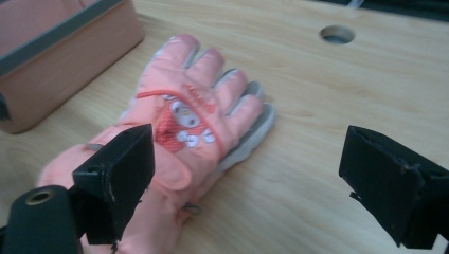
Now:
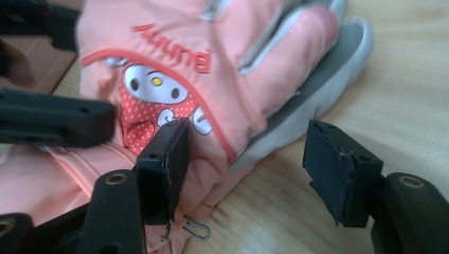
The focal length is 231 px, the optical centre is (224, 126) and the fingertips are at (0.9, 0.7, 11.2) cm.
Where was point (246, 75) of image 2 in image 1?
[229, 118]
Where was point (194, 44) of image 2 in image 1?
[207, 100]
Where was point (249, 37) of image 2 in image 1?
[229, 102]
